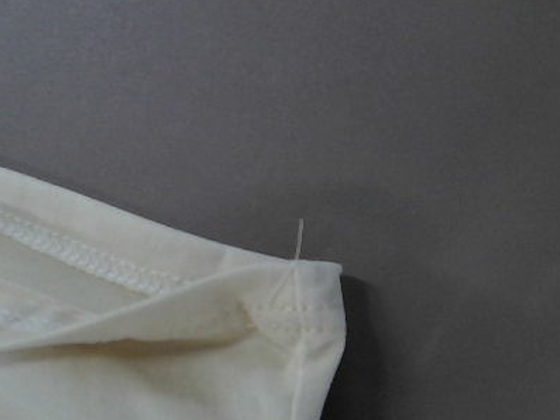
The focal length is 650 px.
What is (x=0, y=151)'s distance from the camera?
207 millimetres

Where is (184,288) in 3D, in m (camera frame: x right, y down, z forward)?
(-0.027, 0.022, 0.178)

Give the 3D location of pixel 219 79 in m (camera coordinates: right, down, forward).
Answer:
(-0.018, -0.039, 0.197)

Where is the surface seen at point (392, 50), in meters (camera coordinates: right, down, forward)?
(0.032, -0.045, 0.190)

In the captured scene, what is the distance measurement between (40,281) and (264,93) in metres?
0.089

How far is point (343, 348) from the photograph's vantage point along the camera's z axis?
190 millimetres

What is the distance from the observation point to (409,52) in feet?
0.622

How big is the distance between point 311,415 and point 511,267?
6.8cm

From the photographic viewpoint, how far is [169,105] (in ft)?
0.654

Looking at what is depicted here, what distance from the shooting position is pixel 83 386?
186mm

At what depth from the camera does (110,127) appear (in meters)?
0.202

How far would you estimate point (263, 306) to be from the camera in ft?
0.582

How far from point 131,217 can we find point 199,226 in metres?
0.021

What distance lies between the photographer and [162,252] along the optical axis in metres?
0.189

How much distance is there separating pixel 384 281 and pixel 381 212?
2.0cm

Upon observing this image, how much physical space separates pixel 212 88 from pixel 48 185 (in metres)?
0.059

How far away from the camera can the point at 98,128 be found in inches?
7.97

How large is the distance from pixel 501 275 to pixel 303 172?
0.062 m
